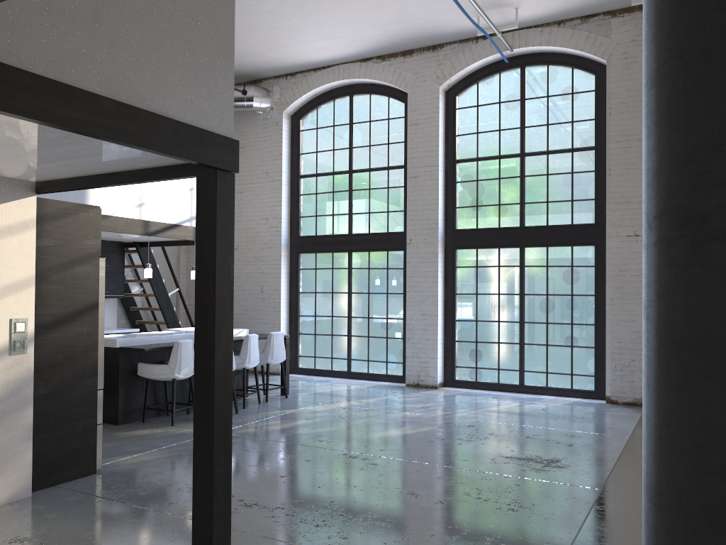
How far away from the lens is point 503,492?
4.75 meters

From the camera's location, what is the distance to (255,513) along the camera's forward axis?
4247mm

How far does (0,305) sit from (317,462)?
281cm

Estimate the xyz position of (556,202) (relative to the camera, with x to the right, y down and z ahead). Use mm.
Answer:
(2873, -1179, 9316)

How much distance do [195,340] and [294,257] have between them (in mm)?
7891

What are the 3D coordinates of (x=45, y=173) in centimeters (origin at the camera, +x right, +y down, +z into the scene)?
(-215, -74, 425)

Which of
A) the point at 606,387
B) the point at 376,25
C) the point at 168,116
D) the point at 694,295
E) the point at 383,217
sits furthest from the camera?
the point at 383,217

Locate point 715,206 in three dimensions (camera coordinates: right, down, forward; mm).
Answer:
(794, -171, 1418)

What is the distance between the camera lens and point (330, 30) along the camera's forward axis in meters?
9.45

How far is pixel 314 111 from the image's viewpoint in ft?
37.4

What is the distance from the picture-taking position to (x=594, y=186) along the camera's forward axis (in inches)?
357

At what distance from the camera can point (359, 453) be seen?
5845 millimetres

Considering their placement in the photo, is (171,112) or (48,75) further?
(171,112)

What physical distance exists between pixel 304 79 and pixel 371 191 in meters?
2.38

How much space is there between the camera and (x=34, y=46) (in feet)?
8.62

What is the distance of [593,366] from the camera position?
9.03 m

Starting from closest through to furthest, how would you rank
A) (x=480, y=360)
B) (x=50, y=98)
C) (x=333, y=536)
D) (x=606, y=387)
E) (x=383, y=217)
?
(x=50, y=98), (x=333, y=536), (x=606, y=387), (x=480, y=360), (x=383, y=217)

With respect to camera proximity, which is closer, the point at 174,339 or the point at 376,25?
the point at 174,339

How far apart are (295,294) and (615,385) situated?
5624 millimetres

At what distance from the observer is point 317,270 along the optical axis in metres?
11.3

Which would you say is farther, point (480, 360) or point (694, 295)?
point (480, 360)

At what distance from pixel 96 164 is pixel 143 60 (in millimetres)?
1069

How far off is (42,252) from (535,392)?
7.05 metres
